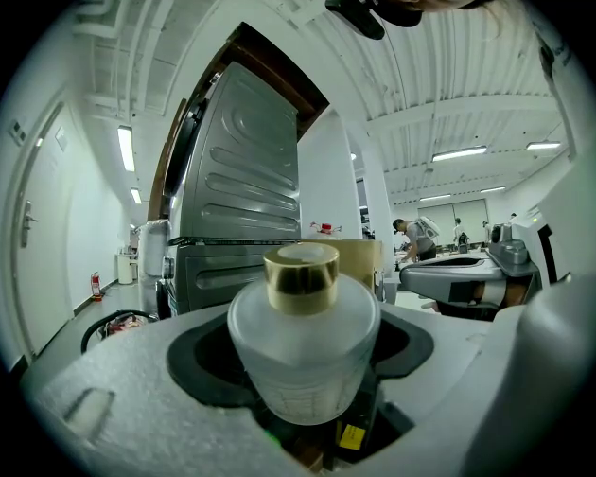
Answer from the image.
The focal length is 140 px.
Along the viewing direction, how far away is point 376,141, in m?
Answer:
approximately 1.979 m
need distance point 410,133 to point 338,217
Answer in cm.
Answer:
approximately 218.3 cm
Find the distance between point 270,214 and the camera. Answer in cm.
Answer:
approximately 51.5 cm
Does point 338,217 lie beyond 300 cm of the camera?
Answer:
no
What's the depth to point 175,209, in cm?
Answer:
approximately 36.7 cm
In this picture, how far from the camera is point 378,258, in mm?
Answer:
approximately 743 mm
